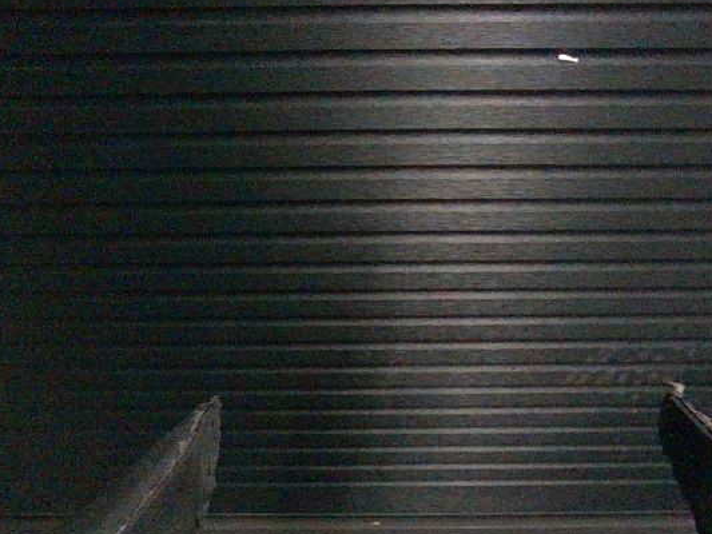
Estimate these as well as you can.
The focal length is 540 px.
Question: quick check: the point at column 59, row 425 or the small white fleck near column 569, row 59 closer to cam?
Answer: small white fleck near column 569, row 59

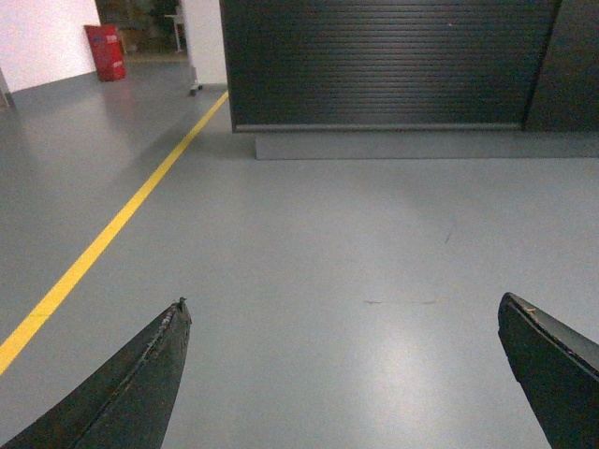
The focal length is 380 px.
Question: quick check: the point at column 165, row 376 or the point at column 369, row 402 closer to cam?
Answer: point at column 165, row 376

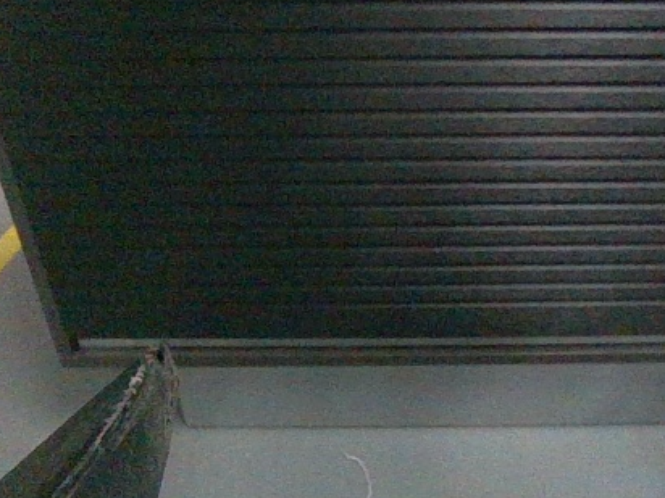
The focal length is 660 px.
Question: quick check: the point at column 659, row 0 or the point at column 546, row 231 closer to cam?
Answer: point at column 659, row 0

